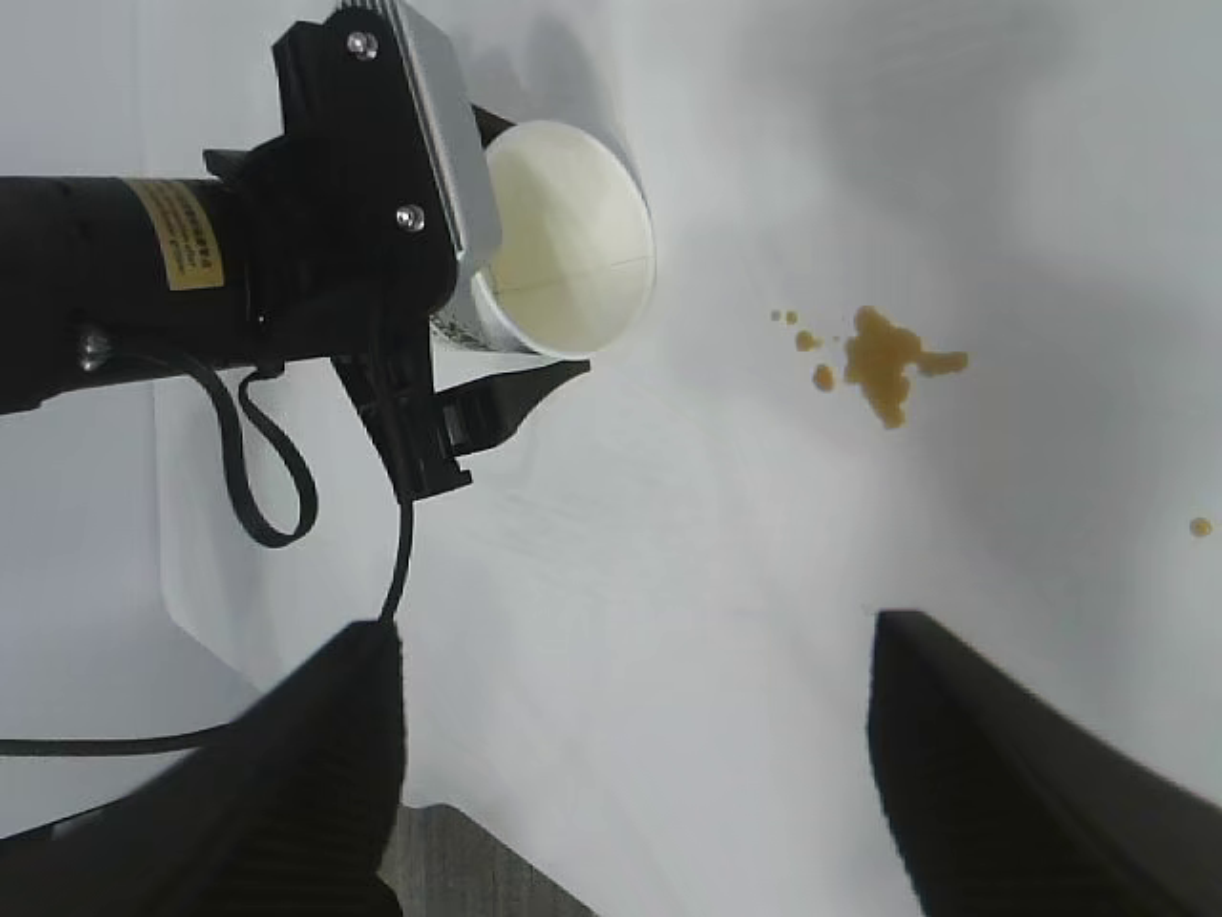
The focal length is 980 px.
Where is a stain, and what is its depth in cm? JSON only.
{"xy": [884, 348], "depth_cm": 30.8}
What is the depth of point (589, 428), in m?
0.406
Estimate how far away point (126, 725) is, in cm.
82.4
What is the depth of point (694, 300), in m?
0.362
